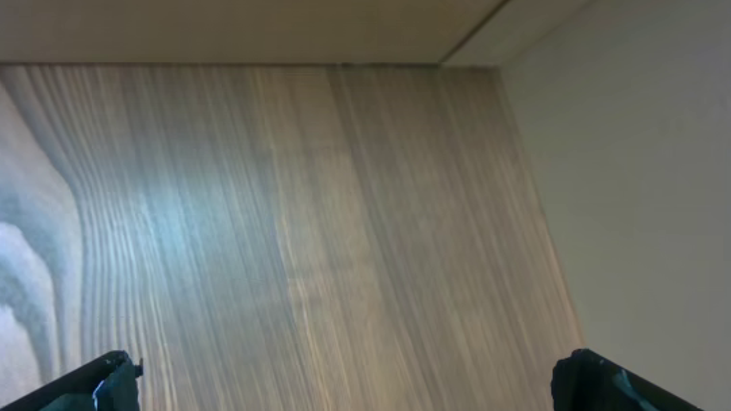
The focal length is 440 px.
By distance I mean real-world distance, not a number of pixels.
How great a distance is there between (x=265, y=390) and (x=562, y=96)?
1.674ft

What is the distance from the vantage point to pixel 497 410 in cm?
50.4

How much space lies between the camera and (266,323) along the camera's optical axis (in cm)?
41.8

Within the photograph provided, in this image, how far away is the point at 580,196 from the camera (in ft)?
1.90

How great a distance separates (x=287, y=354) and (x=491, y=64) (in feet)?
1.63

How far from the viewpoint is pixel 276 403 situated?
40.1 cm

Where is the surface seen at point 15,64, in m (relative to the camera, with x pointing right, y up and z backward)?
(-0.314, 0.126, -0.384)

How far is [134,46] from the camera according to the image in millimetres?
410

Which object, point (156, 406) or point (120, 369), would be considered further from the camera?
point (156, 406)

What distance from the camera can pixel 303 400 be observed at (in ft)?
1.35

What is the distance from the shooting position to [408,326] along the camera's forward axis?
1.588 feet

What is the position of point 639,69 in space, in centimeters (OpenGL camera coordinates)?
(30.8, 15.3, -50.4)

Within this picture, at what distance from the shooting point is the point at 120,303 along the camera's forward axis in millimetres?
368

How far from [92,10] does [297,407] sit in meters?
0.39

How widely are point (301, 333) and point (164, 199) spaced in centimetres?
18.5

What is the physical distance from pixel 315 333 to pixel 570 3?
491 mm

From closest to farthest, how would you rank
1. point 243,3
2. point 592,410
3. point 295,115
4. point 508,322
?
point 592,410, point 243,3, point 295,115, point 508,322

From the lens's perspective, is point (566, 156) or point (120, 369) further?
point (566, 156)

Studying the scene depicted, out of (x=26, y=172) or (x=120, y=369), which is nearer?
(x=120, y=369)

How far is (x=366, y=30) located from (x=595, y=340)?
48.8 centimetres

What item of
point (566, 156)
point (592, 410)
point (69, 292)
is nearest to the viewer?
point (592, 410)

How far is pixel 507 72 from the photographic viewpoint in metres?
0.66

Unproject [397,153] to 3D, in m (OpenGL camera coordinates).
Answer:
(0.039, 0.063, -0.543)
